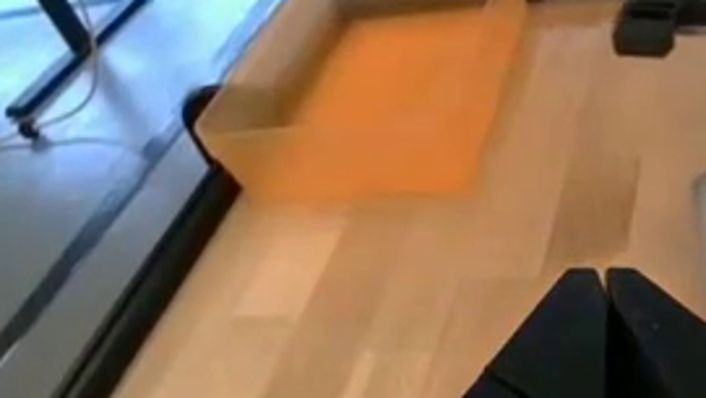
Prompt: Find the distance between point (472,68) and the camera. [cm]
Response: 56.9 centimeters

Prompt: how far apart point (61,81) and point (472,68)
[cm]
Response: 274.7 centimeters

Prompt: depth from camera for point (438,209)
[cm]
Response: 54.5 centimeters

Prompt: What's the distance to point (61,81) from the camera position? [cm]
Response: 309.1 centimeters

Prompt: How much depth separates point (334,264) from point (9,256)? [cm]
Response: 184.4 centimeters

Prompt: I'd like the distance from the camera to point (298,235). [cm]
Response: 57.9 centimeters

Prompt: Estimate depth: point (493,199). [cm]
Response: 53.4 centimeters

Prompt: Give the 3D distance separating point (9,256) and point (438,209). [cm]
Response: 206.2 centimeters

